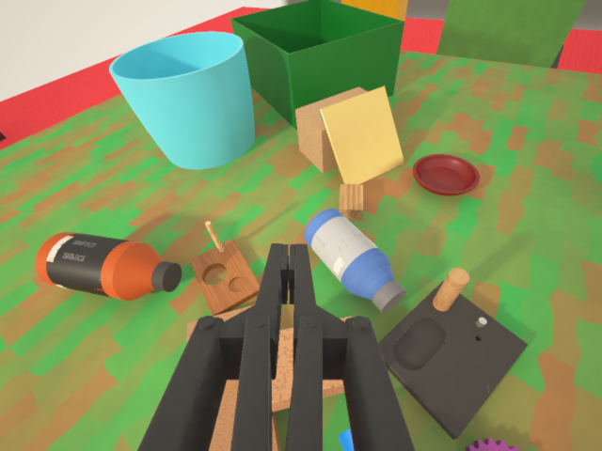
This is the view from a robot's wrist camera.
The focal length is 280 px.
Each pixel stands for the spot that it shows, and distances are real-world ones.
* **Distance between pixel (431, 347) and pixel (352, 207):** 6.8 inches
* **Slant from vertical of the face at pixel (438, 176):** 90°
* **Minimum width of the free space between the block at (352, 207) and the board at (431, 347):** 4.6 inches
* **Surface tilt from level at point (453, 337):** 0°
